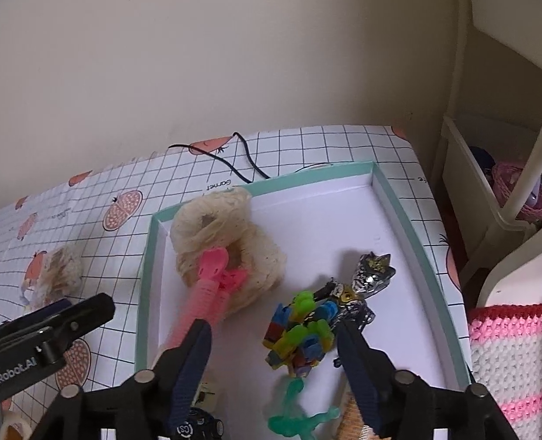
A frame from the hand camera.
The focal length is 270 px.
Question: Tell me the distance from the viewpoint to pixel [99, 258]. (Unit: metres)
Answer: 0.279 m, roughly.

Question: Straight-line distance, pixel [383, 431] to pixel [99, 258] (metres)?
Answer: Straight line: 0.332 m.

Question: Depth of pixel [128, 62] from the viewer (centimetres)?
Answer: Estimated at 31.2 cm.

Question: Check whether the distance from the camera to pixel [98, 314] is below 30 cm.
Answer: yes

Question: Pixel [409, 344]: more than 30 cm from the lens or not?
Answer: no

